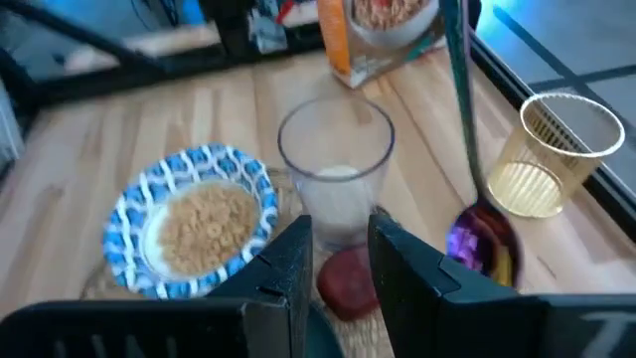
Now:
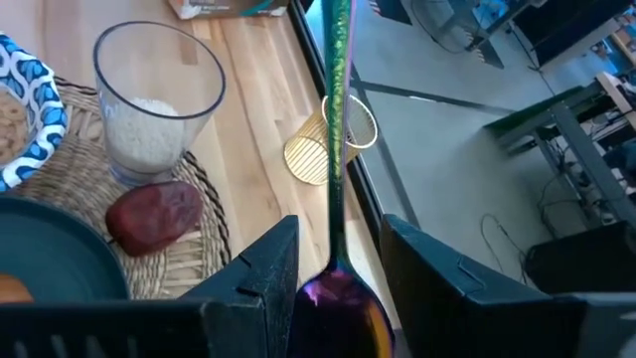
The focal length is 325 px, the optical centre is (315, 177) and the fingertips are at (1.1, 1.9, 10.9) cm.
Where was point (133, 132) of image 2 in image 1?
[324, 200]
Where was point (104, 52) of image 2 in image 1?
[287, 137]
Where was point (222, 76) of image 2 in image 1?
[390, 125]
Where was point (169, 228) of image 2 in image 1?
[371, 289]
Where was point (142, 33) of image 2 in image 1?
[315, 111]
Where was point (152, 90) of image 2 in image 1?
[337, 158]
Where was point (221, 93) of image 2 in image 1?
[391, 141]
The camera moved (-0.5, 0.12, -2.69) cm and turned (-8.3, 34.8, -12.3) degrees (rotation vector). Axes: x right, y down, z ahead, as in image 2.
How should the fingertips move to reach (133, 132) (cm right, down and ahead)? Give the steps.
In image 1: (324, 200)
Lens distortion: small
Corrected for the turn = (324, 200) rotated by (8.3, -34.8, 12.3) degrees = (103, 128)
Shift in x = 103 - 133 = -30 px
Pixels from centre = 103 - 315 = -212 px
Depth = (focal length * move right - pixels from centre * move ahead) / shift = (325 * (-0.5) - (-212) * (-2.69)) / (-30) = (-162.5 - 570.28) / (-30) = -732.78 / (-30) = 24.4 cm
Right of the camera = (x - centre x) * depth / focal length = (133 - 315) * 24.4 / 325 = -13.7 cm
Down from the camera = (y - centre y) * depth / focal length = (132 - 177) * 24.4 / 325 = -3.4 cm
Offset = (right, down, depth) - fingertips = (-13.7, -3.4, 24.4) - (1.1, 1.9, 10.9) = (-14.8, -5.3, 13.5) cm
Would the fingertips close on that exact spot? no
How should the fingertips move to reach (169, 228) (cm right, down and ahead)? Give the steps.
In image 1: (371, 289)
Lens distortion: small, but the shift is too small to rely on once the turn is undone
Estimated depth ~ 27.2 cm
Right of the camera = (x - centre x) * depth / focal length = (169 - 315) * 27.2 / 325 = -12.2 cm
Down from the camera = (y - centre y) * depth / focal length = (228 - 177) * 27.2 / 325 = 4.3 cm
Offset = (right, down, depth) - fingertips = (-12.2, 4.3, 27.2) - (1.1, 1.9, 10.9) = (-13.3, 2.4, 16.3) cm
Would the fingertips close on that exact spot? no
